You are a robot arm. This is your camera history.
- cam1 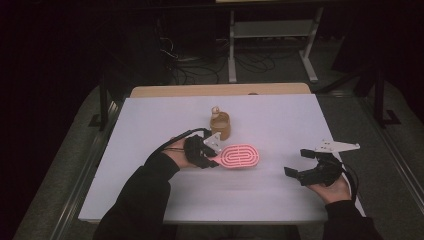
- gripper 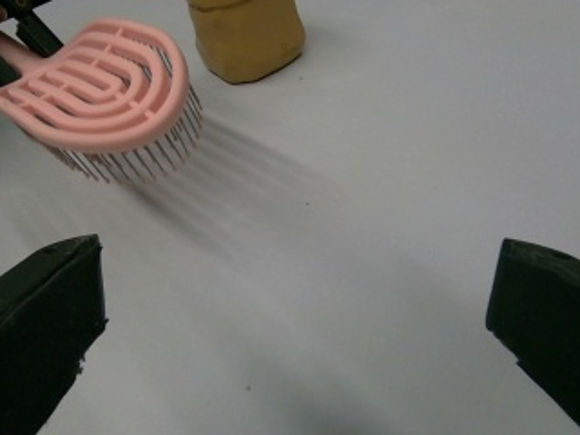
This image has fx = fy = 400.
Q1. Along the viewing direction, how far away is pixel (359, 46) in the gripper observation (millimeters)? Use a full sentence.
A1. The distance from the camera to pixel (359, 46) in the gripper observation comes out to 314 mm.

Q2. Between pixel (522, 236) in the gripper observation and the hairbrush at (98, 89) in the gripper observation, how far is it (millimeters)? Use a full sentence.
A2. Going straight from the hairbrush at (98, 89) in the gripper observation to pixel (522, 236) in the gripper observation covers 194 mm.

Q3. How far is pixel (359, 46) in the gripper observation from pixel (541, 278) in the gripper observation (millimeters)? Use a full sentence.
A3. The direct distance between pixel (359, 46) in the gripper observation and pixel (541, 278) in the gripper observation works out to 277 mm.

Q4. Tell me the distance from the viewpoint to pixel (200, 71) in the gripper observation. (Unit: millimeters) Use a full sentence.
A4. Pixel (200, 71) in the gripper observation sits 324 mm from the camera.

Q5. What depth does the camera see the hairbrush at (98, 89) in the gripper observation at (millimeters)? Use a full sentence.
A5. The distance from the camera to the hairbrush at (98, 89) in the gripper observation is 160 mm.

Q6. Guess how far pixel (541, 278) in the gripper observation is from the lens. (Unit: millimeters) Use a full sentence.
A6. Relative to the camera, pixel (541, 278) in the gripper observation sits at a depth of 79 mm.

